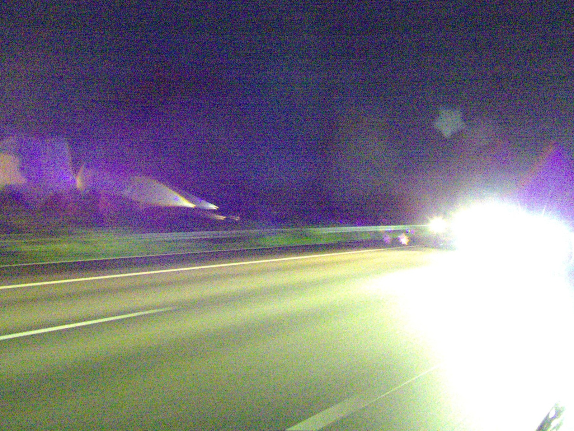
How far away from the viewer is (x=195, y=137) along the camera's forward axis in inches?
772

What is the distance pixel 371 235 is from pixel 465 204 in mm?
6618

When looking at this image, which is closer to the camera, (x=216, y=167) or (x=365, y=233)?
(x=216, y=167)

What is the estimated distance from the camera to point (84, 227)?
47.4 ft

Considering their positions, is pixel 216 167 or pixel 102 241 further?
pixel 216 167

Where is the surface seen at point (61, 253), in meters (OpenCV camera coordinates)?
(-7.34, 1.19, 11.76)

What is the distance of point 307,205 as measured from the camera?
24.5 metres

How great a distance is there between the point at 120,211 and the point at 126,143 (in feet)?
11.6

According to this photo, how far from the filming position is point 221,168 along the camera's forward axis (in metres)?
19.7

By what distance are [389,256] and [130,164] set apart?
46.2 ft

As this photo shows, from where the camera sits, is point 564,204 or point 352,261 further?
point 564,204

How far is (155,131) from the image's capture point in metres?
17.6

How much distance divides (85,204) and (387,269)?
1097 cm

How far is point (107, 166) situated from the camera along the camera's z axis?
19481 mm

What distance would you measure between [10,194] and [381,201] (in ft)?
209

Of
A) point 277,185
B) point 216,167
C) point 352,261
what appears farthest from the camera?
point 277,185

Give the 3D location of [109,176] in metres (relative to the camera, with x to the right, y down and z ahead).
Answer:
(-9.67, -2.02, 19.58)

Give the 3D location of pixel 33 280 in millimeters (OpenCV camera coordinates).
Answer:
(-5751, 1422, 8192)

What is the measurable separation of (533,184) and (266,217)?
224ft

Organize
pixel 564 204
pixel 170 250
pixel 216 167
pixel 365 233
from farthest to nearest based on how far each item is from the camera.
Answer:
pixel 564 204
pixel 365 233
pixel 216 167
pixel 170 250

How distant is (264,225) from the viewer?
2140cm

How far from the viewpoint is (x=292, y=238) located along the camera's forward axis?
59.6 ft

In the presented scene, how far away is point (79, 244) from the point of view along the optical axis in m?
12.5
